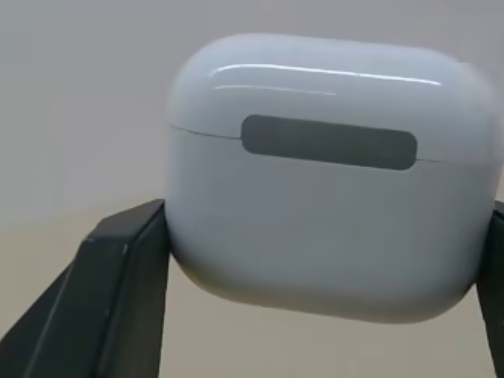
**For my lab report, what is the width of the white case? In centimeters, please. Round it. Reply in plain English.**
The physical width of the white case comes out to 5 centimeters.

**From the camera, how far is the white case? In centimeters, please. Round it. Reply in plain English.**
Along the camera's viewing axis, the white case is 8 centimeters out.

